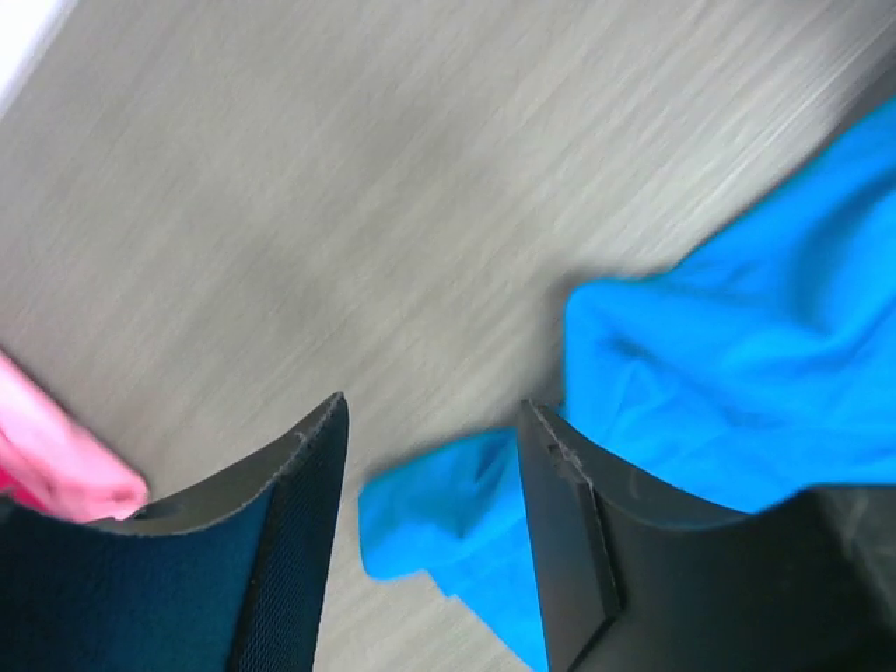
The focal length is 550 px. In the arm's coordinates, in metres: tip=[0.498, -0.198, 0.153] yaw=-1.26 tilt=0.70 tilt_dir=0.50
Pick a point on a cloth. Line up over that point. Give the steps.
Cloth: pixel (732, 371)
Where the gripper would land: (481, 325)
Gap right in the image ≈ 0.112 m
Gap up in the image ≈ -0.012 m
Image right, in the arm's axes = (cos(yaw), sin(yaw)) = (cos(-1.26), sin(-1.26)) = (0.306, -0.952)
Image up, in the arm's axes = (-sin(yaw), cos(yaw)) = (0.952, 0.306)
Move = gap right * image right + gap up * image up = 0.112 * (0.306, -0.952) + (-0.012) * (0.952, 0.306) = (0.023, -0.110) m
Target = tip + move = (0.498, -0.198) + (0.023, -0.110) = (0.521, -0.308) m
Distance to move = sqrt(0.023^2 + (-0.110)^2) = 0.112 m
Lined up already (within 0.02 m)? 0.112 >= 0.02, so no
